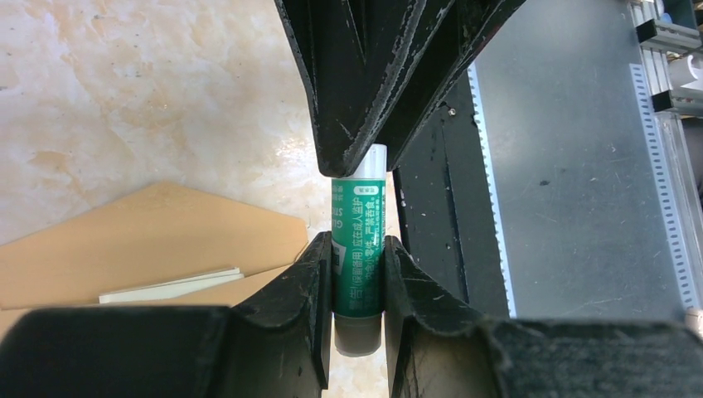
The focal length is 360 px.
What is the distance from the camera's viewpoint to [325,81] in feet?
0.36

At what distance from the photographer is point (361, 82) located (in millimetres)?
101

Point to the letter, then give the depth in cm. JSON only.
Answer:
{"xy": [170, 287], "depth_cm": 26.2}

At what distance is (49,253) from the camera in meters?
0.24

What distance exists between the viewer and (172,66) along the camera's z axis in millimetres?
293

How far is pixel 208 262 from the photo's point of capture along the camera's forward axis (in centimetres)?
27.9

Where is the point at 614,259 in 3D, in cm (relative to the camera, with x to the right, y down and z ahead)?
(35.3, 8.3, 48.6)

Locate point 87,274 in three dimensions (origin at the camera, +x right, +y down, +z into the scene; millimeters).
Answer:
(-187, 52, 246)

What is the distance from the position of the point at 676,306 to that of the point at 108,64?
0.76m

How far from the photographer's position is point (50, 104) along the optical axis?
0.25m

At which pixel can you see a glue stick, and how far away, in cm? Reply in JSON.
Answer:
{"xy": [358, 232], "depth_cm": 12.0}

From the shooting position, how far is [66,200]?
0.25m

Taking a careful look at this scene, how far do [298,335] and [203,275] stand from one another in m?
0.24

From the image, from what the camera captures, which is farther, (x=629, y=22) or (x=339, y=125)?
(x=629, y=22)

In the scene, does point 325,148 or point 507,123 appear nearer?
point 325,148

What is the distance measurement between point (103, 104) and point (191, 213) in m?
0.10

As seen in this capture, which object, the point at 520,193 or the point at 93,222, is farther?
the point at 520,193

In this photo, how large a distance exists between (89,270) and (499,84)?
0.46 meters

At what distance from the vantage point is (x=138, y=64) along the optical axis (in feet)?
0.93
